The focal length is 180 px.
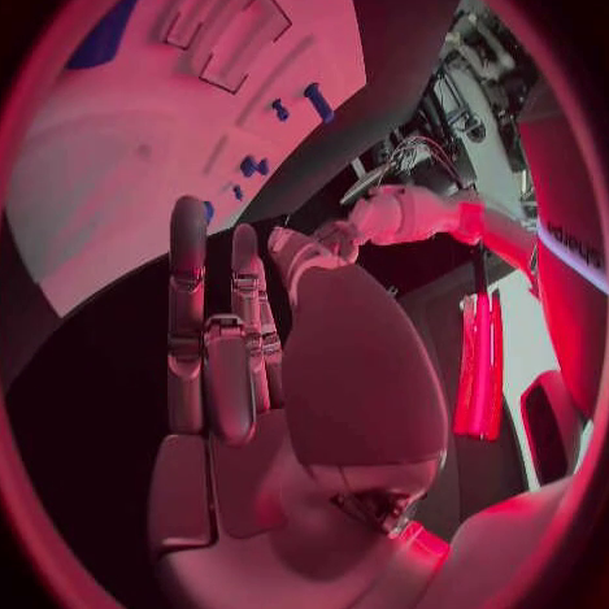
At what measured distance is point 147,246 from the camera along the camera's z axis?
0.190 metres

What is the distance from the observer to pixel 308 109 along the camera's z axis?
0.190m

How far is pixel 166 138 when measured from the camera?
9.6cm

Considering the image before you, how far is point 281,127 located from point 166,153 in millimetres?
153

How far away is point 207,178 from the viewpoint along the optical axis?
0.622 feet

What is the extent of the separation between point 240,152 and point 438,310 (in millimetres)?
2706

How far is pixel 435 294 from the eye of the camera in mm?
2130

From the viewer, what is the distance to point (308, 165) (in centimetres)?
39.4

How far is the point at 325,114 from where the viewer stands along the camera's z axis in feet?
0.507

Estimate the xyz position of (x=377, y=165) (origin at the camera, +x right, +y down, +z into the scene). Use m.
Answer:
(0.626, -0.945, 1.243)

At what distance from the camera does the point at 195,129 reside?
4.47 inches

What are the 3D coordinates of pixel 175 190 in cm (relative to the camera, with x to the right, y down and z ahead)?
(-15.5, -11.2, 16.0)

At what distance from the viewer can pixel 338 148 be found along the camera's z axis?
15.67 inches

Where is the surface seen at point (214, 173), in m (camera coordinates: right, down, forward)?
(-0.120, -0.143, 0.192)

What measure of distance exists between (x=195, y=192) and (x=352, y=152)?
1.679 feet
